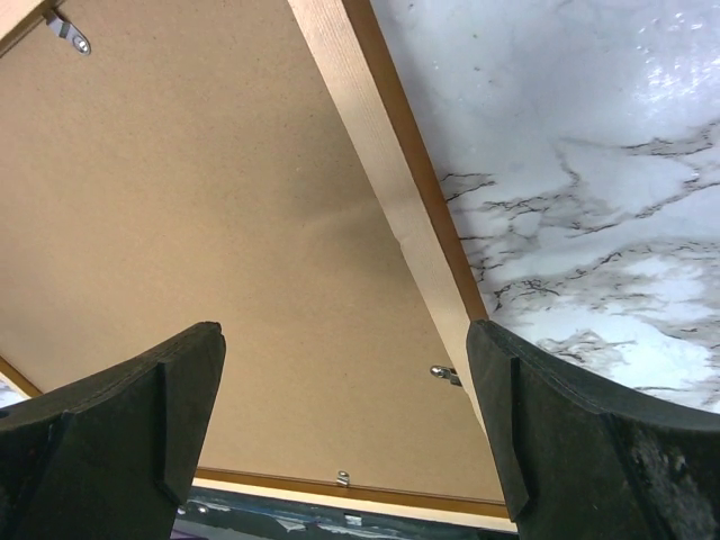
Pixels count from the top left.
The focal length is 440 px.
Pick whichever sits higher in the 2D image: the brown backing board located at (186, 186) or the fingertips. the brown backing board located at (186, 186)
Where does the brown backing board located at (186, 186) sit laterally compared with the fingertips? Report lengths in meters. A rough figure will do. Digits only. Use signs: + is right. -0.07
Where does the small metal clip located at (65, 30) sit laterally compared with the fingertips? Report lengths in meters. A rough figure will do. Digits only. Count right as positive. -0.11
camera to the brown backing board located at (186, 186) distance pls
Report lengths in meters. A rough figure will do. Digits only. 0.18
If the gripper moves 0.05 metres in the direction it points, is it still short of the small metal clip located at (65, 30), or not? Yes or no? yes
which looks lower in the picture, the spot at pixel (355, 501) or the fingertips the spot at pixel (355, 501)
